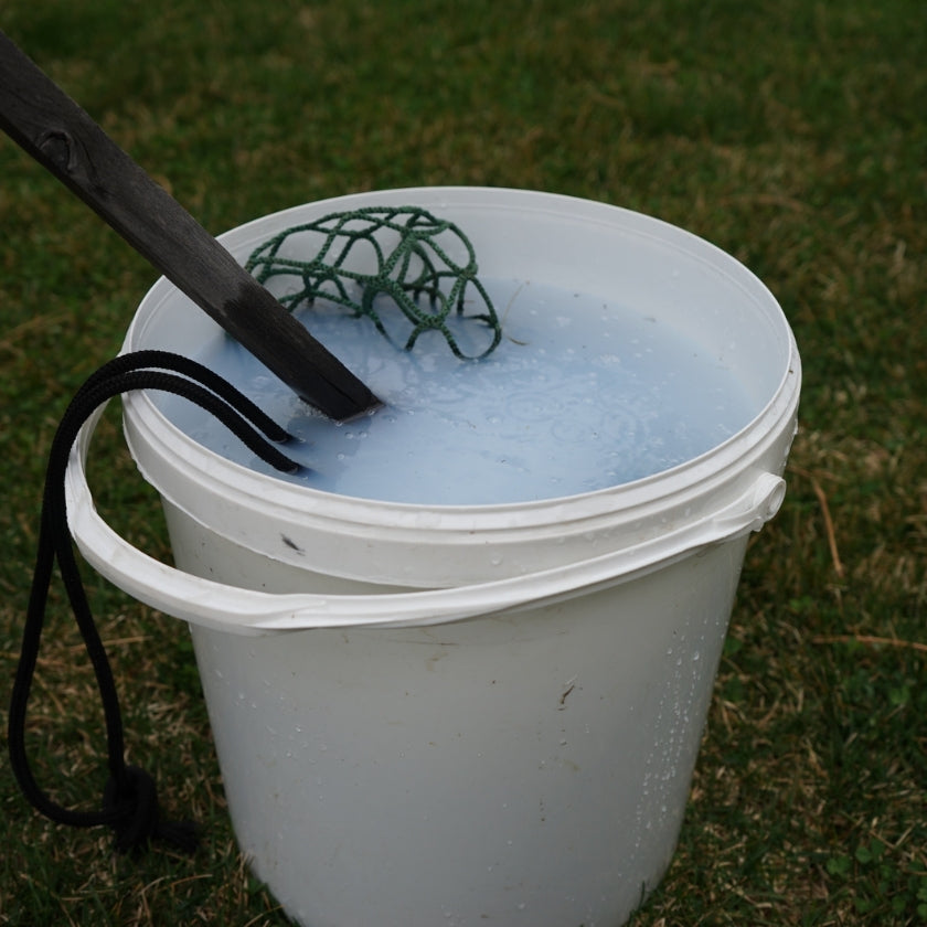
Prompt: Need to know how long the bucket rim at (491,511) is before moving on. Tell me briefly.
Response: It measures roughly 281 millimetres.

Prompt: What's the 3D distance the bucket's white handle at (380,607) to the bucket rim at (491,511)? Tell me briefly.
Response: That's roughly 59 millimetres.

